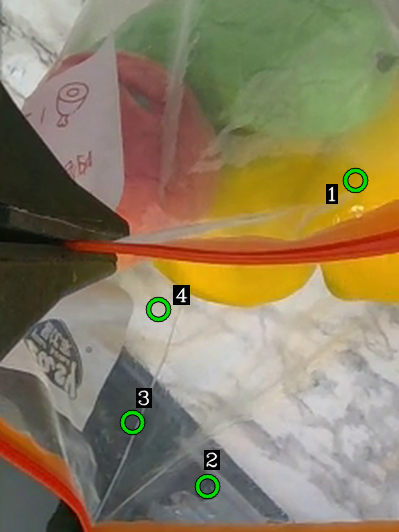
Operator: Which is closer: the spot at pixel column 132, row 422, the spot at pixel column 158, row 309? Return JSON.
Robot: {"answer": "spot at pixel column 158, row 309"}
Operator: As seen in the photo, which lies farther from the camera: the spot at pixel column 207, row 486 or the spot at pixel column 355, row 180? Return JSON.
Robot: {"answer": "spot at pixel column 207, row 486"}
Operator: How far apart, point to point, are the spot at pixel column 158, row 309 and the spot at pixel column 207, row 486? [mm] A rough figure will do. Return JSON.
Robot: {"answer_mm": 242}
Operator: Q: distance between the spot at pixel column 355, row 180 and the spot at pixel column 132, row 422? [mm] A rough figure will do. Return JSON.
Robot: {"answer_mm": 443}
